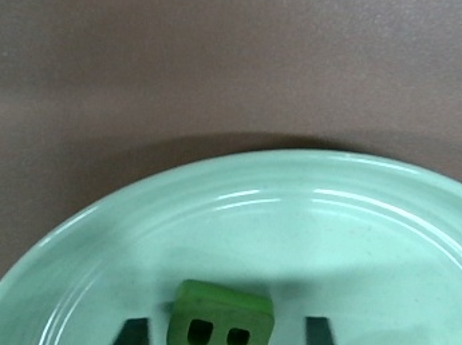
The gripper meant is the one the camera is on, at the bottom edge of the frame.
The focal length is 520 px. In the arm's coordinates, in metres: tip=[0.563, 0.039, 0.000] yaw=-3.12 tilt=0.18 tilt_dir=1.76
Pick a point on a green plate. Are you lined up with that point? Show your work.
Green plate: pixel (378, 245)
Going straight down, the gripper lands at: (225, 342)
Error right in the picture ≈ 0.047 m
Error up in the picture ≈ 0.033 m
Picture right, in the arm's axes = (cos(yaw), sin(yaw)) = (cos(-3.12), sin(-3.12)) = (-1.000, -0.022)
Picture up, in the arm's axes = (-sin(yaw), cos(yaw)) = (0.022, -1.000)
Move = error right · picture right + error up · picture up = 0.047 · (-1.000, -0.022) + 0.033 · (0.022, -1.000) = (-0.046, -0.034) m
New position = tip + move = (0.563, 0.039) + (-0.046, -0.034) = (0.517, 0.005) m
Distance to move = √((-0.046)² + (-0.034)²) = 0.057 m
Lined up (within 0.02 m)? 0.057 ≥ 0.02, so no
